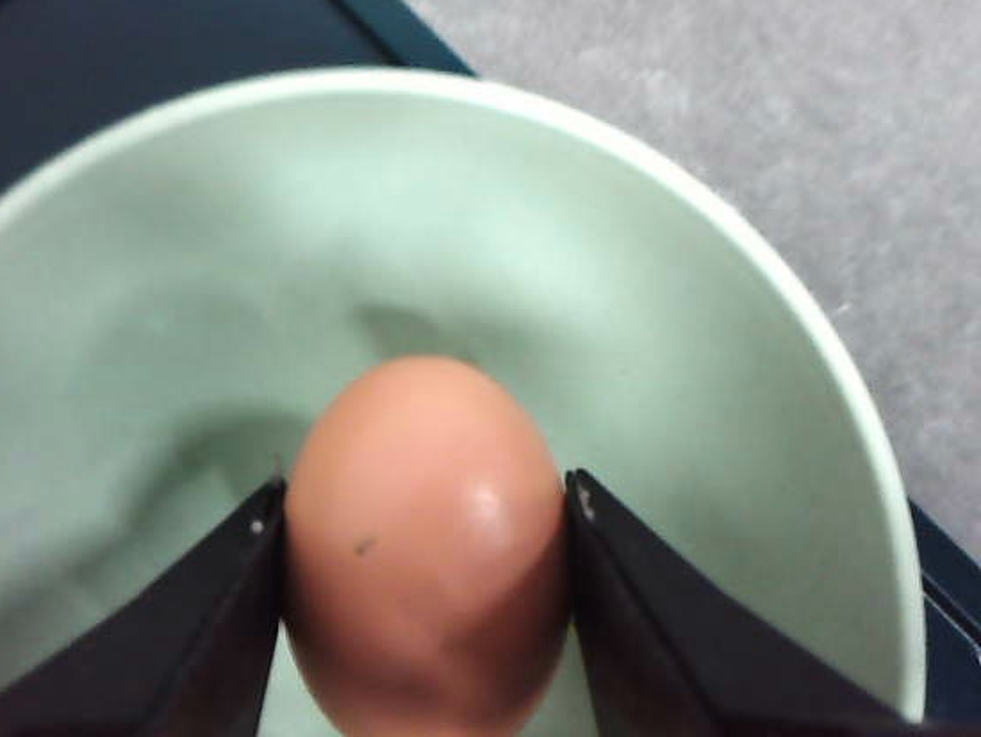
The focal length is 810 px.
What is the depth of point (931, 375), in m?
0.177
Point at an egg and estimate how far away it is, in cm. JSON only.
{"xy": [428, 593], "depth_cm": 9.9}
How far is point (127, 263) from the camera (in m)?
0.115
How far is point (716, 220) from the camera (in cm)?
10.9
